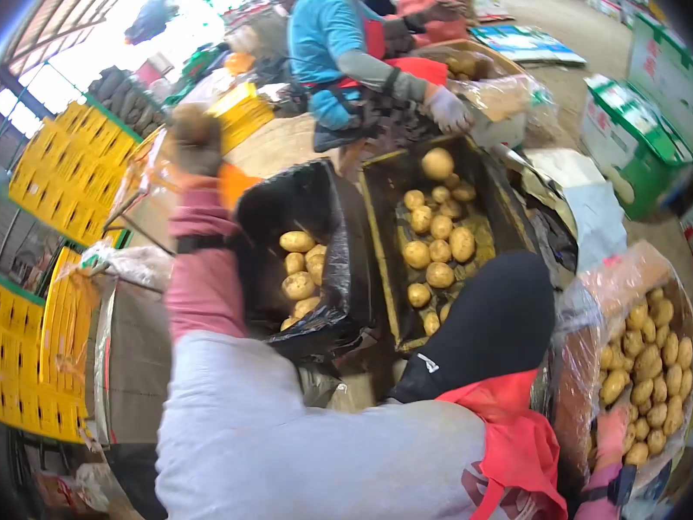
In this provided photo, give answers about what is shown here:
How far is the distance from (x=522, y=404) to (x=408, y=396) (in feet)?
0.651

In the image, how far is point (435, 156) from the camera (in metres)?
0.669

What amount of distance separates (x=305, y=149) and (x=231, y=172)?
0.674 m

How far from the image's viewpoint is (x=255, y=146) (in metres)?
1.610

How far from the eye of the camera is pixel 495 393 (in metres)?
0.319

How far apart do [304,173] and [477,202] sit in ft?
1.973

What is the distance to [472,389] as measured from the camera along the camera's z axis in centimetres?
33.6

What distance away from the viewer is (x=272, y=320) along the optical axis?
30.82 inches

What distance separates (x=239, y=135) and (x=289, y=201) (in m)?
1.320

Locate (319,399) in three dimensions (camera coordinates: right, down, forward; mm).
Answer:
(-85, 435, 744)

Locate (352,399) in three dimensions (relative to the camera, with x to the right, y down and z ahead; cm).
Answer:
(2.0, 44.2, 76.4)

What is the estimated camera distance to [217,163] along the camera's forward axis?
1.207 ft

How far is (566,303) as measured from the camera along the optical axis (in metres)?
0.430

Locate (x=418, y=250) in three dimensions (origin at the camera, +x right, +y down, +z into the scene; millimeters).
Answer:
(220, -30, 799)

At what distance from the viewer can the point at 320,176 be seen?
2.446 ft

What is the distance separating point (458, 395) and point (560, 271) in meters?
0.612

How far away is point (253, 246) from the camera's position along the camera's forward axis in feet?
2.479
